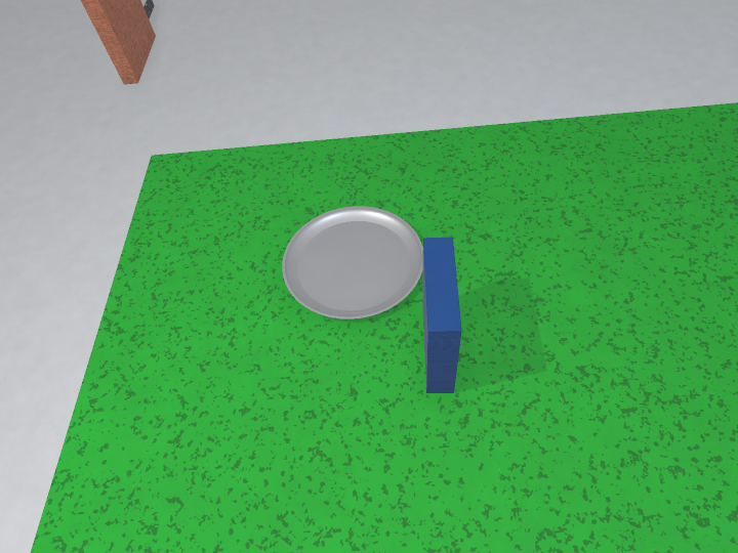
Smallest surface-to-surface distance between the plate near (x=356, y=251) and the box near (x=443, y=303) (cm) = 2.6 centimeters
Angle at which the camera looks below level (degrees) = 54 deg
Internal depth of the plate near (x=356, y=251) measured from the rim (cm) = 1.2 centimeters
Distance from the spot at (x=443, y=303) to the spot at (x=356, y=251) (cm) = 28.8 centimeters
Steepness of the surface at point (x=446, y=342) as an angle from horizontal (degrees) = 90 deg
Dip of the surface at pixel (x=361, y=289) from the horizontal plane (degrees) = 0 deg
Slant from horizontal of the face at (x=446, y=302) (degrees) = 0 deg
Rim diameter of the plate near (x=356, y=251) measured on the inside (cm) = 21.4 centimeters
